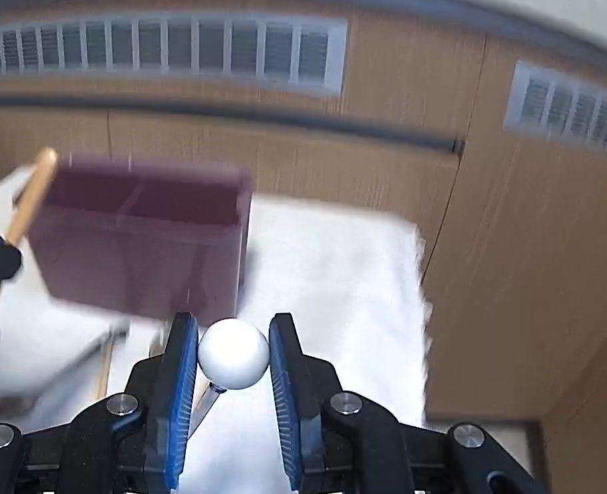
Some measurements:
Of the two, the surface at [168, 478] and the surface at [226, 59], the farther is the surface at [226, 59].
Comparing the surface at [47, 274] and the white-knobbed utensil located at [232, 353], the smaller distance from the camera belongs to the white-knobbed utensil located at [232, 353].
The surface at [320, 269] is at a depth of 40 cm.
Of the surface at [559, 112] and the surface at [452, 346], the camera is closer to the surface at [559, 112].
The distance from the camera to the surface at [45, 120] is 47 cm.
